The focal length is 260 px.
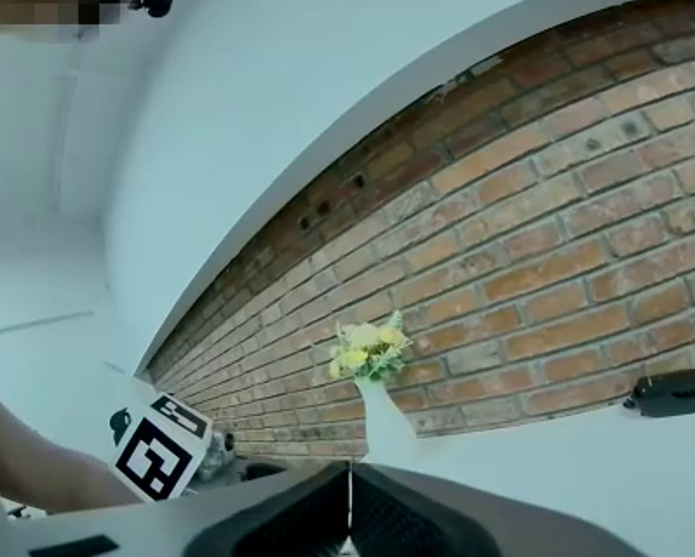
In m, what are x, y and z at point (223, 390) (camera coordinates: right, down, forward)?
(-0.556, 0.482, 1.039)

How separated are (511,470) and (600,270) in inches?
13.99

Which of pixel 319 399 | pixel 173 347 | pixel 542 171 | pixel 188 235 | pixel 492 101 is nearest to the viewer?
pixel 542 171

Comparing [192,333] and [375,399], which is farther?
[192,333]

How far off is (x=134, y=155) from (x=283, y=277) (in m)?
1.40

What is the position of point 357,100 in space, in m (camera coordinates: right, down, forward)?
(0.016, -0.320, 0.439)

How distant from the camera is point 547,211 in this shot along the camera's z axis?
1.266 ft

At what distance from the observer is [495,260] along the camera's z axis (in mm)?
441

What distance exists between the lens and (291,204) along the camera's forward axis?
730 millimetres

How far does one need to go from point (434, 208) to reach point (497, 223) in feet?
0.41

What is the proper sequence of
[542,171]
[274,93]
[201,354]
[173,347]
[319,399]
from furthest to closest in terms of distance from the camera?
[173,347]
[201,354]
[319,399]
[274,93]
[542,171]

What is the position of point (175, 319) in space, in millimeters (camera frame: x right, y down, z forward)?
(-819, 169, 1121)

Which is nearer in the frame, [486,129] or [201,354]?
[486,129]

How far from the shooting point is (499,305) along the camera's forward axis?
1.433 feet

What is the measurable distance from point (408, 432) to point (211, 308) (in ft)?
3.04

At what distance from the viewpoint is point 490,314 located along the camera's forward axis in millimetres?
446

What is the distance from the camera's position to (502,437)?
1.269 ft

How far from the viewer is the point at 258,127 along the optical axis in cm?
59.8

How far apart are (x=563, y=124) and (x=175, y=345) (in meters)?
1.81

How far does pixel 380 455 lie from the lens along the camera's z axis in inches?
17.57

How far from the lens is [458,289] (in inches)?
18.96

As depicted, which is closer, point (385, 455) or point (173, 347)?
point (385, 455)

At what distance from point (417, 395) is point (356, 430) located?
22.4 centimetres
